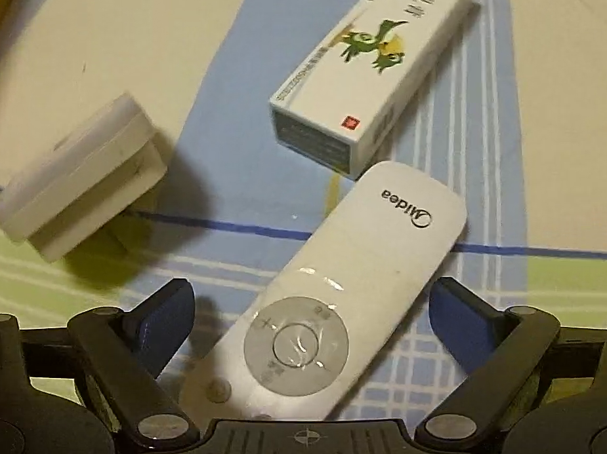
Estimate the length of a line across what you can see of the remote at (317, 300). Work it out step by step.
Physical size ≈ 4.0 cm
Edge pixels: (282, 270), (376, 353)
Size in pixels = √((376 - 282)² + (353 - 270)²) = 125 px
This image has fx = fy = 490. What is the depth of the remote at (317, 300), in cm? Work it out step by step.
Distance from the camera = focal length × physical size / size in pixels = 490 × 4.0 / 125 = 15.7 cm
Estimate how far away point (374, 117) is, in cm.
17.4
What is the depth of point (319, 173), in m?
0.19
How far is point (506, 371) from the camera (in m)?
0.07
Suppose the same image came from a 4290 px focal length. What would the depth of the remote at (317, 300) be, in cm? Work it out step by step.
Distance from the camera = focal length × physical size / size in pixels = 4290 × 4.0 / 125 = 137.3 cm
